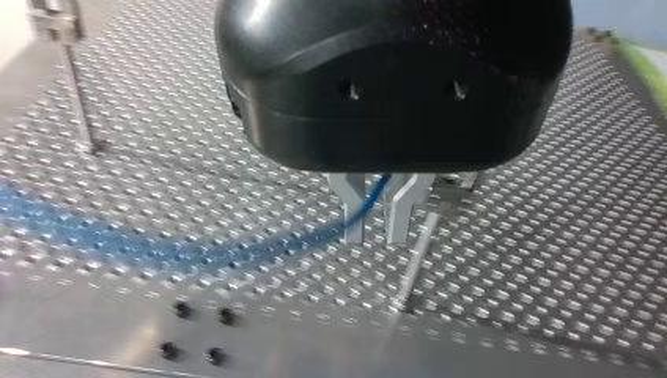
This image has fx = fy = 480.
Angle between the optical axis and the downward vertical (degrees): 48
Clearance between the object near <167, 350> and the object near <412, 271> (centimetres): 16
